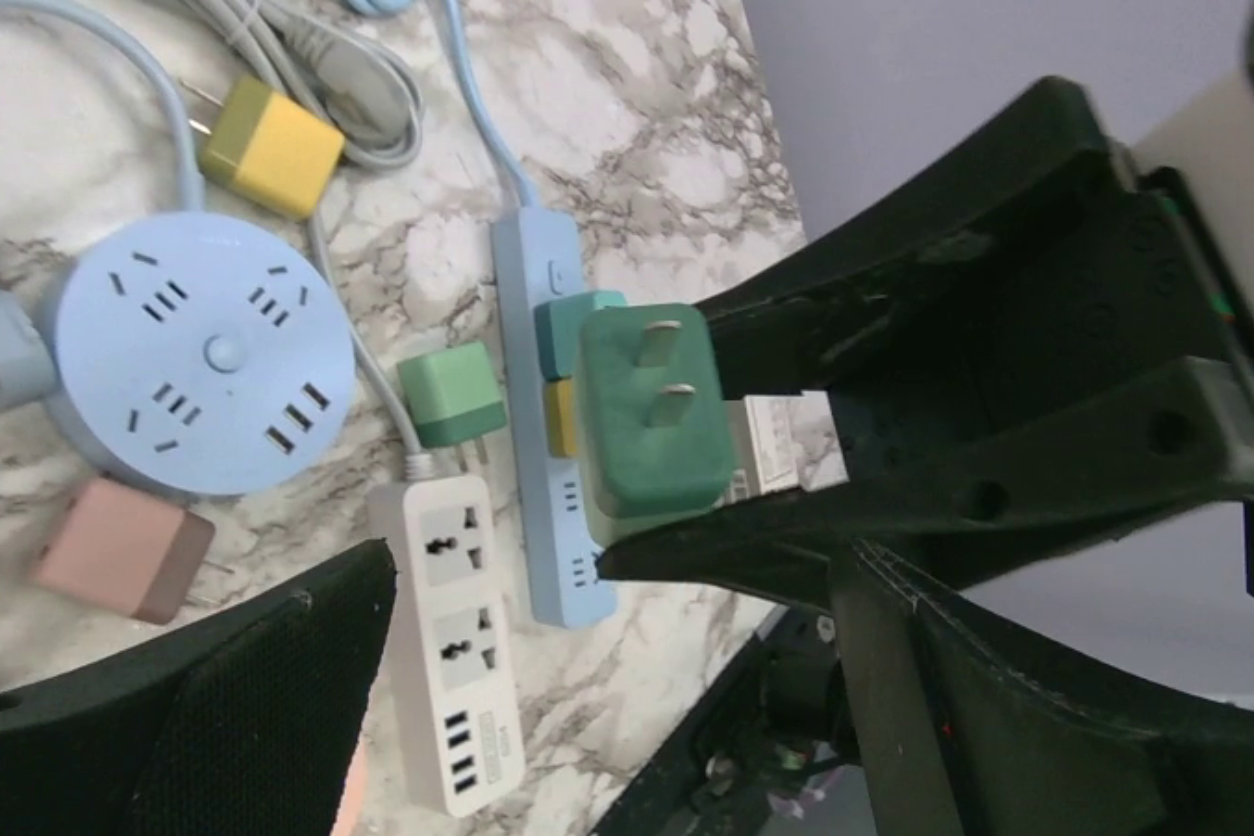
If the yellow plug located at <269, 152> must leave the photo by the nearest side, which way does it travel, right or left? left
If the green plug located at <656, 455> and the blue power strip swapped places, would the green plug located at <656, 455> end up farther from the camera than it is now? yes
To stop the yellow plug located at <269, 152> from being pushed sideways into the blue power strip, which side of the yellow plug located at <269, 152> should a stopper go on, right or left, as the camera sees it? right
Scanning upward from the bottom edge of the image, which of the yellow plug located at <269, 152> or the green plug located at <656, 455> do you hit last? the yellow plug
In a depth visualization where nearer surfaces are drawn brighter, which would appear brighter, the yellow plug located at <269, 152> or the green plug located at <656, 455>? the green plug
